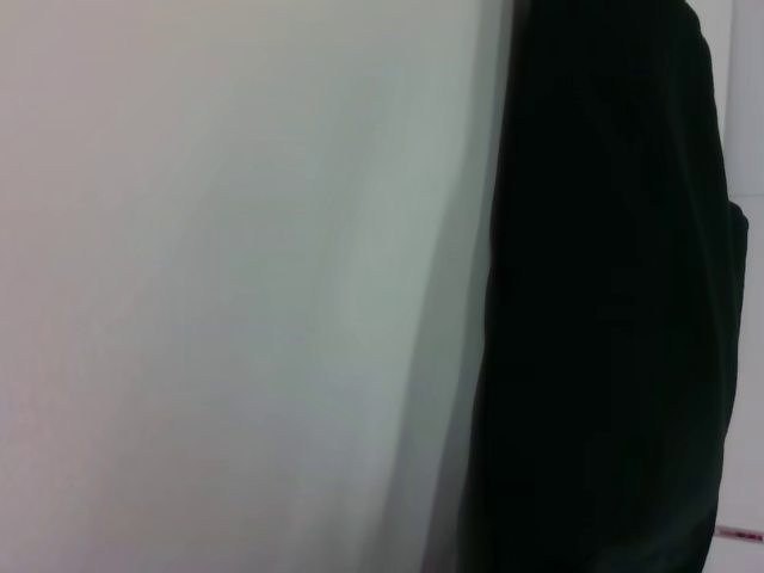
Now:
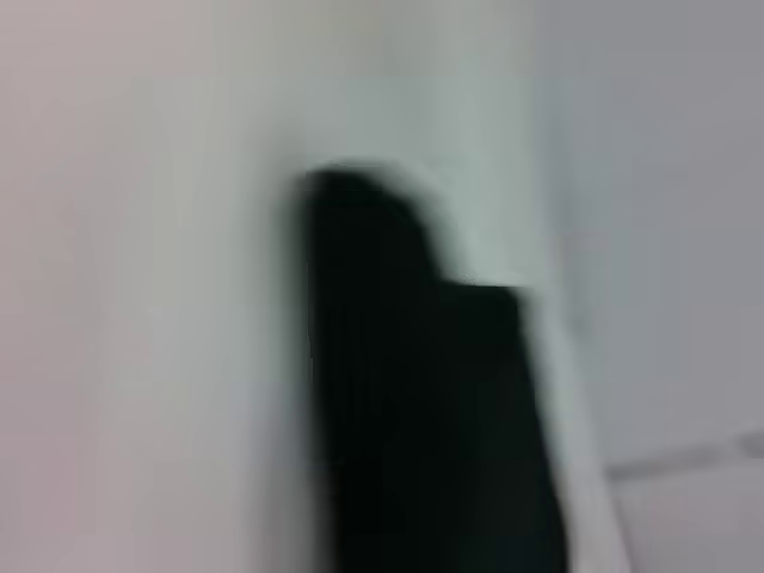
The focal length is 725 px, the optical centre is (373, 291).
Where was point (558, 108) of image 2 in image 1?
[750, 75]
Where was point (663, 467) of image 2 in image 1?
[757, 526]
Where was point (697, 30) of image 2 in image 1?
out of view
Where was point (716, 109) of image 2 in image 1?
out of view
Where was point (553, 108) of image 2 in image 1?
[744, 73]
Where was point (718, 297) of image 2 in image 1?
out of view
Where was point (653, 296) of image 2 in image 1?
out of view
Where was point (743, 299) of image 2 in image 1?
out of view
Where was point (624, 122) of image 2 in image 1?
out of view
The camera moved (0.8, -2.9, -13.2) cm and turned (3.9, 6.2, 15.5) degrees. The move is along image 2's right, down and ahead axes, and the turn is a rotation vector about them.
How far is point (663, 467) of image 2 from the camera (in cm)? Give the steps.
Same point in image 1: (757, 526)
Lens distortion: small
With the camera's turn undone = (757, 526) rotated by (-3.9, -6.2, -15.5) degrees = (721, 469)
Shift in x = 721 - 663 = 58 px
Pixels from centre = 721 - 373 = 348 px
Depth = (focal length * move right - pixels from centre * move ahead) / shift = (725 * 0.8 - 348 * (-13.2)) / 58 = (580 - (-4593.6)) / 58 = 5173.6 / 58 = 89.2 cm
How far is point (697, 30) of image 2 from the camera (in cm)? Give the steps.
Same point in image 1: out of view, so can't triangulate
Depth ~ 101.4 cm
